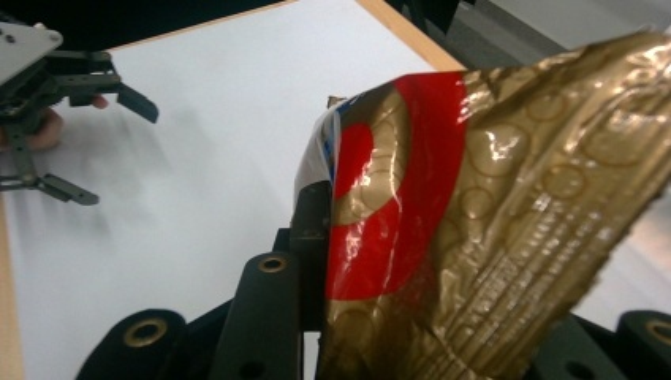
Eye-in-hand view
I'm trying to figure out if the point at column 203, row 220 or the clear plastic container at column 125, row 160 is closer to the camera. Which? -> No clear plastic container in view
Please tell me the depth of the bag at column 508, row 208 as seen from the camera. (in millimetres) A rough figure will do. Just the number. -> 55
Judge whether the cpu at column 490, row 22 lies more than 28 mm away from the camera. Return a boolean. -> No cpu in this image
